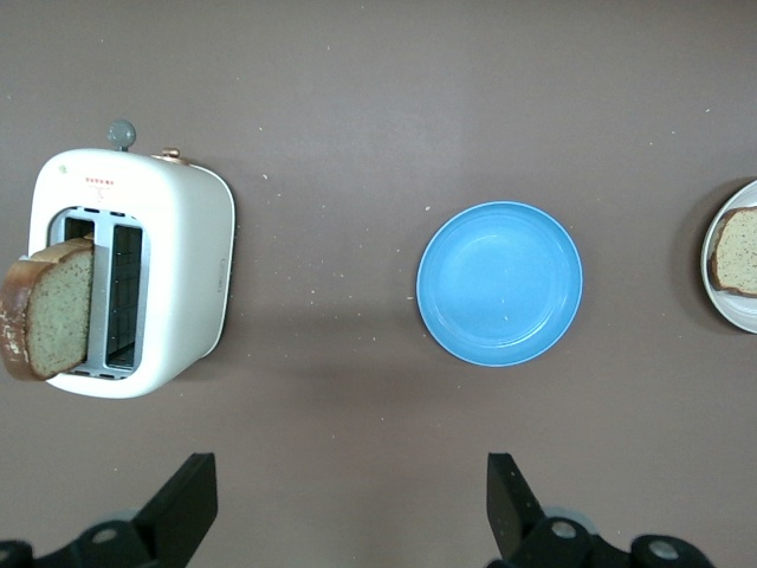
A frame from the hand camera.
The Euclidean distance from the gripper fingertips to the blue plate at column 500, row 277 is 43.1 centimetres.
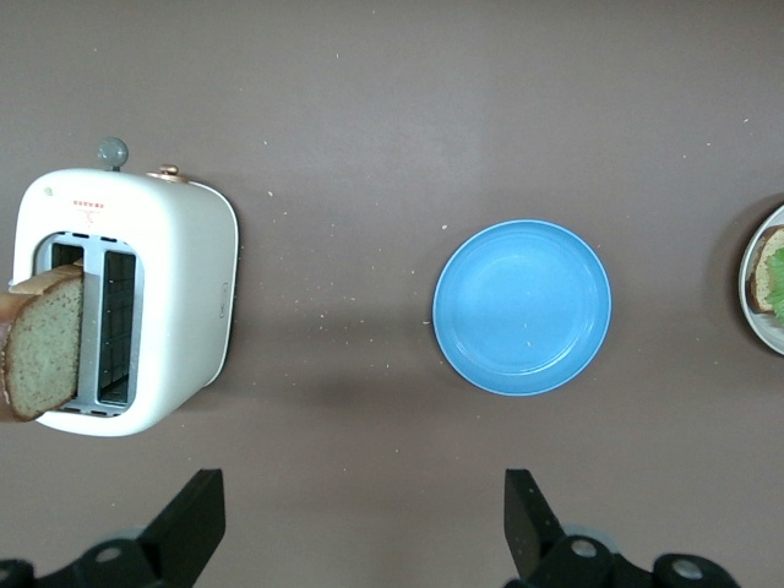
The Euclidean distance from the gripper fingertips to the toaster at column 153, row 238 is 29.8 centimetres.
